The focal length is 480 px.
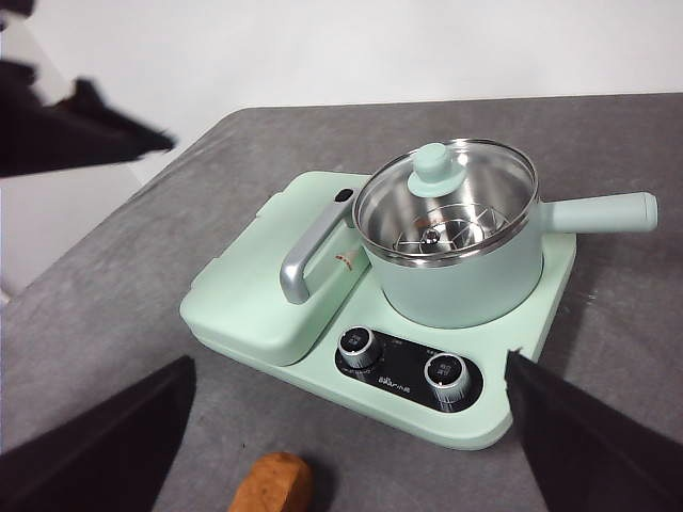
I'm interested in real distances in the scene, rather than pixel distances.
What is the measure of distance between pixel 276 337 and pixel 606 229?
0.29 metres

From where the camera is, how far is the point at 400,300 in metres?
0.43

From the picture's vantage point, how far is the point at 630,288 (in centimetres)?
45.5

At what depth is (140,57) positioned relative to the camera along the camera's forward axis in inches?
44.41

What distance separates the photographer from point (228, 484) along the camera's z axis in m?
0.45

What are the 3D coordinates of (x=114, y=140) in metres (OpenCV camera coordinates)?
(-0.122, -0.059, 0.251)

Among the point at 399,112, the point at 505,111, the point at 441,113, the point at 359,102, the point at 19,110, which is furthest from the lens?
the point at 359,102

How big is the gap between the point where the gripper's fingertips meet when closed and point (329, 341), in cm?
33.7

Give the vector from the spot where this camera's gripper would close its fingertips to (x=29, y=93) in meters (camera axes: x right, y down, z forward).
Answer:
(-0.151, -0.105, 0.102)

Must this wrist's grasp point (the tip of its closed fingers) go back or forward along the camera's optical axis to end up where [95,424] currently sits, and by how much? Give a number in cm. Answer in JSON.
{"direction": "back", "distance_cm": 3.6}

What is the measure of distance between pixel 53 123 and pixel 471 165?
32.4cm

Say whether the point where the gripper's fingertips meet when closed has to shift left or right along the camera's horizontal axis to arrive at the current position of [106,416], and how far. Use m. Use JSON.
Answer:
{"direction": "left", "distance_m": 0.046}

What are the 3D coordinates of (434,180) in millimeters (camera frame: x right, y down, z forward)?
(69, -60, 390)

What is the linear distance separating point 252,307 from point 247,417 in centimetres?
11.5

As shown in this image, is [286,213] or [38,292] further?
[38,292]

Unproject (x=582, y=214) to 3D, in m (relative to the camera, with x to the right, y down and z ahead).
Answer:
(0.184, -0.031, 0.384)

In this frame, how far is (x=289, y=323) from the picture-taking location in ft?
1.47

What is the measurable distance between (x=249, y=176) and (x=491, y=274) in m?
0.59

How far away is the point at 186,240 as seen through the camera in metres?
0.78

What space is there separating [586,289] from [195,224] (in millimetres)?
595

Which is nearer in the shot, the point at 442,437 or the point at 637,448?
the point at 637,448

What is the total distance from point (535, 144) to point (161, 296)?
22.14 inches

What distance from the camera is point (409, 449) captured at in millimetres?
413

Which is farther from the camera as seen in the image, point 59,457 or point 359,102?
point 359,102

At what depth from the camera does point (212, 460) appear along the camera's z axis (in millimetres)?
469

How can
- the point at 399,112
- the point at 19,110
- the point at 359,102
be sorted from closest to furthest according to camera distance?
the point at 19,110, the point at 399,112, the point at 359,102

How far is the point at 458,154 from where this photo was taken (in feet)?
1.44
